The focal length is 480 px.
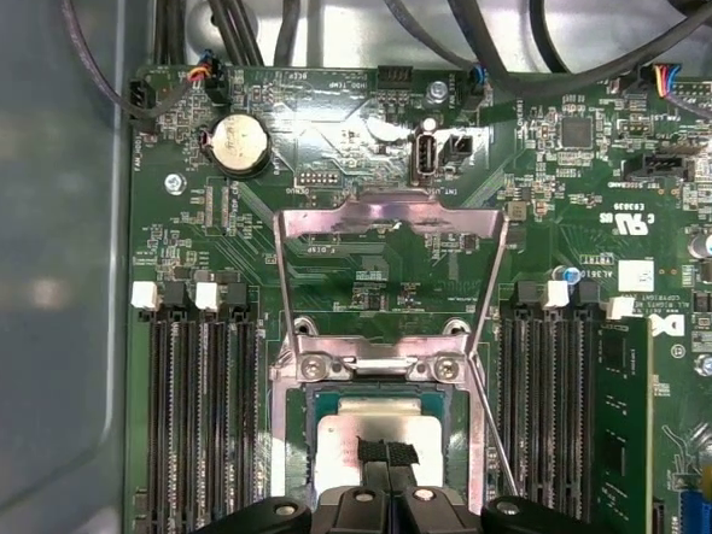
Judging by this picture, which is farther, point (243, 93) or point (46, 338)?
point (243, 93)

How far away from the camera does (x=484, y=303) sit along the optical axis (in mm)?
172

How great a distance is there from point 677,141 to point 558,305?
0.274ft

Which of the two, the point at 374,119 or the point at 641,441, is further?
the point at 374,119

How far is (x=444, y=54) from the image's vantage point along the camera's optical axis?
0.141 metres

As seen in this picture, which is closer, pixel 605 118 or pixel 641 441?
pixel 641 441

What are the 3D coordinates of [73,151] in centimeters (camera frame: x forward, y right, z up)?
(14.3, -8.5, 3.5)

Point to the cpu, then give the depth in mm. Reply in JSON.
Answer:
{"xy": [345, 428], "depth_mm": 163}

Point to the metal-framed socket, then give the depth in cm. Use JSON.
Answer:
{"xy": [291, 433], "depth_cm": 16.9}

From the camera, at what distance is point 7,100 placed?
0.381 ft

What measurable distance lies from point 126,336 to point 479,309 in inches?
5.03

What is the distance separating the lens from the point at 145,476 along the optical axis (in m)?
0.168

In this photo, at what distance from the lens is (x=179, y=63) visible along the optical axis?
0.192 m

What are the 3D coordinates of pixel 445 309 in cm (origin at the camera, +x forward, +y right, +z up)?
(17.4, 3.3, -1.5)

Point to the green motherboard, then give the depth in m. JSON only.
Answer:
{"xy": [337, 165], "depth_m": 0.176}

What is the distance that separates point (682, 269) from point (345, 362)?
130 millimetres

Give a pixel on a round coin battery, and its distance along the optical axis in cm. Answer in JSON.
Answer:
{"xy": [240, 142], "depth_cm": 17.0}

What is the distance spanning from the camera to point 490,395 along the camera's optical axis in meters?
0.171

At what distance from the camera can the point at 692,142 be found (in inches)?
7.03

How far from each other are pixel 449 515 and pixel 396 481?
2.6 cm

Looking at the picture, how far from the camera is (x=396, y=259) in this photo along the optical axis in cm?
17.5
